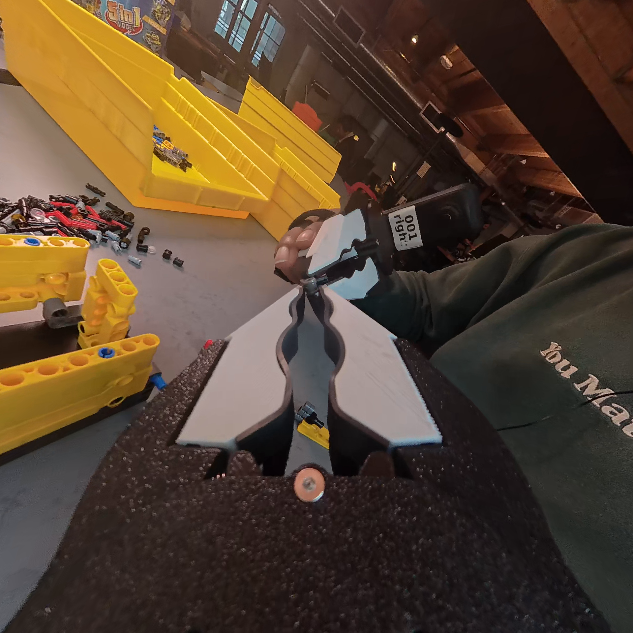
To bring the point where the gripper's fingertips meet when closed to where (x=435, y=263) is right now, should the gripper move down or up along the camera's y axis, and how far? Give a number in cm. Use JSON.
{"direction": "up", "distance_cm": 72.8}

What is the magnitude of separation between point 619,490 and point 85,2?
2.741 ft

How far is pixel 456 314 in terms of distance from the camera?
1.339 ft

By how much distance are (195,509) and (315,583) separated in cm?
2.4

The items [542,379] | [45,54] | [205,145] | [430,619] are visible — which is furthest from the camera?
[205,145]

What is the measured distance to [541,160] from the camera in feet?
16.155

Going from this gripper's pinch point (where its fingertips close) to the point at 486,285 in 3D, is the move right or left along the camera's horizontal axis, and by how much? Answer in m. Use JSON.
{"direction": "right", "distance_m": 0.243}

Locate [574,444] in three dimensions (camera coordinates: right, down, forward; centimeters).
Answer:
(18.7, 9.3, 19.3)

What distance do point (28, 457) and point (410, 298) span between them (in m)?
0.417

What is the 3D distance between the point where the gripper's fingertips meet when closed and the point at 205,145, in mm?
449

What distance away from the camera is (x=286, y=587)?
0.131ft

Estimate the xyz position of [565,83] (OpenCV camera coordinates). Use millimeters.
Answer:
(2737, -2563, 2922)

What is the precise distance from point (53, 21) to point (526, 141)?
6436 millimetres

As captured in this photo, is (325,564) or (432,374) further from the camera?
(432,374)

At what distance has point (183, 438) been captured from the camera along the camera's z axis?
64 millimetres

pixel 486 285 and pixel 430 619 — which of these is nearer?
pixel 430 619

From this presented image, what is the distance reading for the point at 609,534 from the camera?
0.516 ft

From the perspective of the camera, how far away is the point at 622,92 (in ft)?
9.453

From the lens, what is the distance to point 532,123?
3319 millimetres

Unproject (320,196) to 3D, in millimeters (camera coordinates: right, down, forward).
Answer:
(9, -274, 607)

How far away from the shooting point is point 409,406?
0.237 ft

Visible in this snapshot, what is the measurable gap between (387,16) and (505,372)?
622.7cm

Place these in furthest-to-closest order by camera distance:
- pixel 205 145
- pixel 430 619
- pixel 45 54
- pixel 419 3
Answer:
pixel 419 3 → pixel 205 145 → pixel 45 54 → pixel 430 619

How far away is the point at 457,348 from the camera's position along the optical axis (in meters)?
0.316

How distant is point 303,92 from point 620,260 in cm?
559.5

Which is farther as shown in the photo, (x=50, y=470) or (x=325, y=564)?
(x=50, y=470)

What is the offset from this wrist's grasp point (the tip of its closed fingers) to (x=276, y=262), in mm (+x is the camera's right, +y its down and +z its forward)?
(-30, -26, 46)
